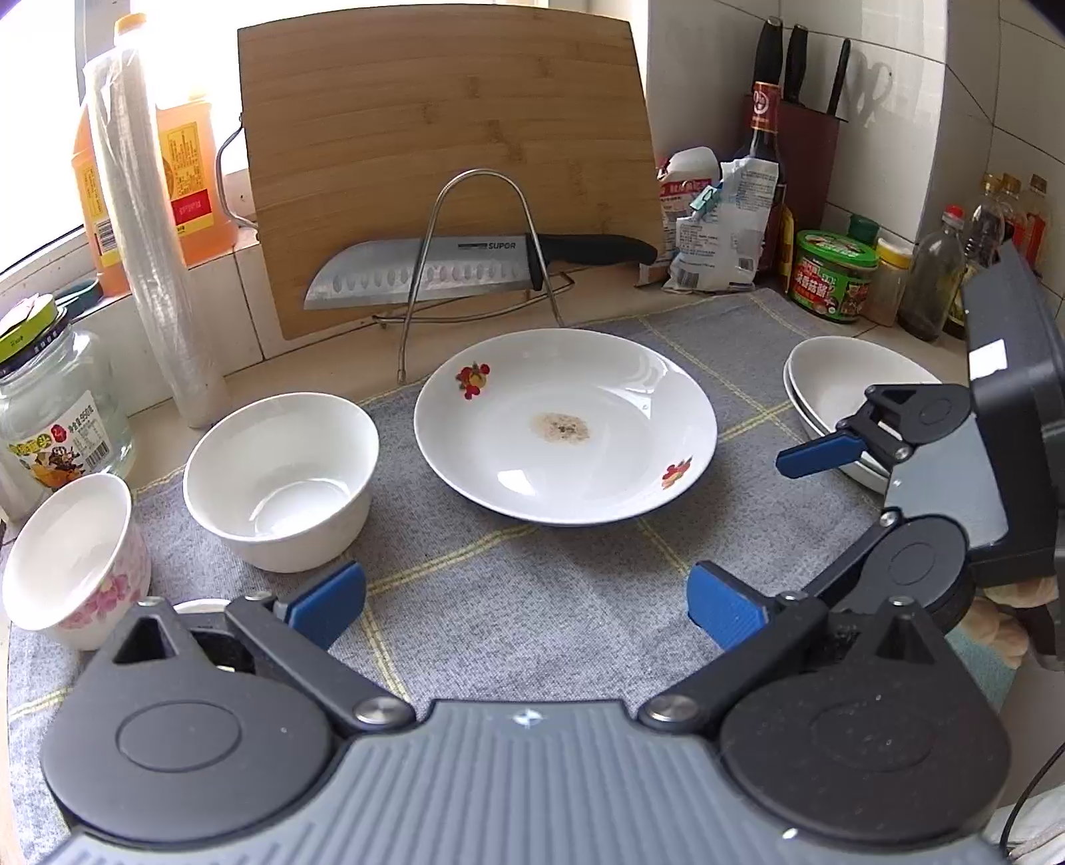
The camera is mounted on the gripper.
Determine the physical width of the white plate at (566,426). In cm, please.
About 17.5 centimeters across.

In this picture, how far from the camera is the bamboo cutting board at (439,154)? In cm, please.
Looks like 31.8 centimeters.

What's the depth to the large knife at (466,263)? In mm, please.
Around 352 millimeters.

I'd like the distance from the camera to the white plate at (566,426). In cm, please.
31.8 centimeters or so.

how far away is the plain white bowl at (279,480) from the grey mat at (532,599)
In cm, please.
Looks like 16.1 centimeters.

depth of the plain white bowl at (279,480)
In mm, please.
Looks like 267 millimeters.

